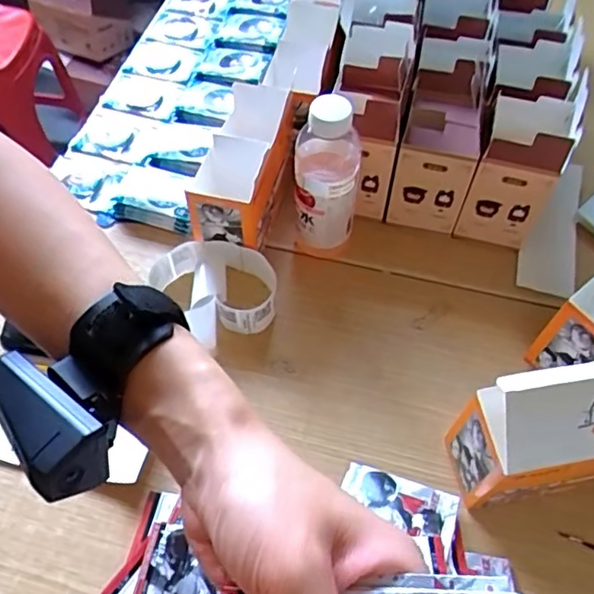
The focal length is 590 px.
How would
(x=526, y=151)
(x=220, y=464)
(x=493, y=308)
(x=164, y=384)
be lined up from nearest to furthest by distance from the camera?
(x=220, y=464) → (x=164, y=384) → (x=526, y=151) → (x=493, y=308)

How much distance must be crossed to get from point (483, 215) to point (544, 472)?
1.050 feet

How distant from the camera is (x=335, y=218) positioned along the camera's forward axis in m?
0.631

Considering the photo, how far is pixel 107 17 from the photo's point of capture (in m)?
1.791

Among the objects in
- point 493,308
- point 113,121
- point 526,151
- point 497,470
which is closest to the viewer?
point 497,470

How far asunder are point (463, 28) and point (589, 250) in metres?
0.321

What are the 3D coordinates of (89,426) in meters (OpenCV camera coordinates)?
(-0.085, 0.053, 0.241)

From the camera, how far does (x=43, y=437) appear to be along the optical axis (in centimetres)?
23.9

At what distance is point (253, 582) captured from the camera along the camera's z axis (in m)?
0.198

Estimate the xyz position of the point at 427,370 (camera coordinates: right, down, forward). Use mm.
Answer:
(139, 78, 624)

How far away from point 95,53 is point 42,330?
5.821ft

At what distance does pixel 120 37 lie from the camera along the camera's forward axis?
1806 mm

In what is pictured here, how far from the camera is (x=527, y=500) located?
54.4 cm

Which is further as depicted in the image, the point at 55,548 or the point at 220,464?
the point at 55,548

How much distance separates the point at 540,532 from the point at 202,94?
70.3 cm

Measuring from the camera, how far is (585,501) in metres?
0.549

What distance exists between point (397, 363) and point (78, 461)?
0.435 meters

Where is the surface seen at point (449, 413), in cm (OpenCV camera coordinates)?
(15.5, 11.9, 59.6)

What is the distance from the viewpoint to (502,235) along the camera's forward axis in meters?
0.696

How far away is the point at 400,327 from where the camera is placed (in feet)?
2.123

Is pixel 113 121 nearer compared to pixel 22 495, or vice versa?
pixel 22 495

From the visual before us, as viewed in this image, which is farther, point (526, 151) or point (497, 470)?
point (526, 151)

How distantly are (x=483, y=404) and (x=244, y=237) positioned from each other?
298 mm
